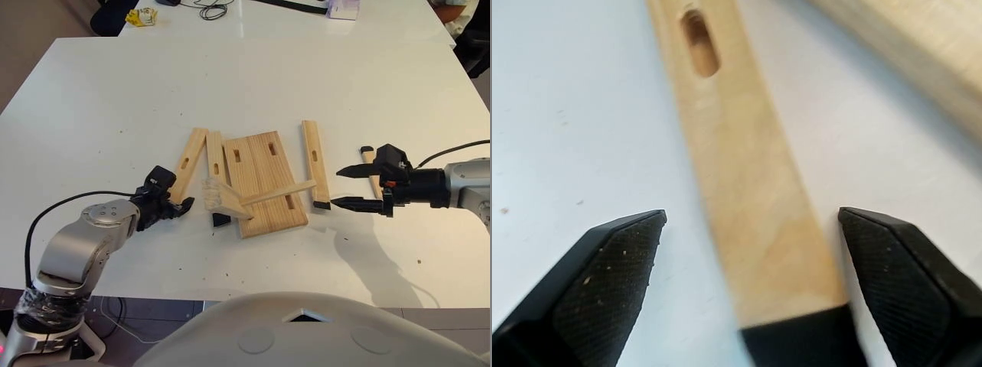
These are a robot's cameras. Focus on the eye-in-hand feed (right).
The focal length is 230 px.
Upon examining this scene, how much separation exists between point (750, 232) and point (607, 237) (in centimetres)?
4.4

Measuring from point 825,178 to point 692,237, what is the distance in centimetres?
6.5

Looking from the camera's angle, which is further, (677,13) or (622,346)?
(677,13)

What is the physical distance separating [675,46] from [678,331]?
124mm

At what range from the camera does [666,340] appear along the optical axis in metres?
0.099

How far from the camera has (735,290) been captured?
8.2 centimetres

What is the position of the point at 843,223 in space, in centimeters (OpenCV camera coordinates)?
(4.1, 1.0, 9.5)

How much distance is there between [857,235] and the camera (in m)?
0.087

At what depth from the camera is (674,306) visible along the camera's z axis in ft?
0.330

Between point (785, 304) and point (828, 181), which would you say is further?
point (828, 181)

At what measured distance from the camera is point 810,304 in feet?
0.257

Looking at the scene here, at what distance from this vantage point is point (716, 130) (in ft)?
0.307

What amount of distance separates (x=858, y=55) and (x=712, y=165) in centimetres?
8.5

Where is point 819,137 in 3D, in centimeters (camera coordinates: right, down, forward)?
(3.4, -2.8, 10.5)

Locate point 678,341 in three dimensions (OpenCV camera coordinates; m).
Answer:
(-0.028, 0.060, 0.098)

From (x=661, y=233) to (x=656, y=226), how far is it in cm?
1.3

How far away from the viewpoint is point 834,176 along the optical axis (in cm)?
10.3

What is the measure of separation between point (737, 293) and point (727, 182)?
0.040 metres

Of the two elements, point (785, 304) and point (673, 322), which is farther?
point (673, 322)

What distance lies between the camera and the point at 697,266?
0.102 m

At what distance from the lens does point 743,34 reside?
0.298ft
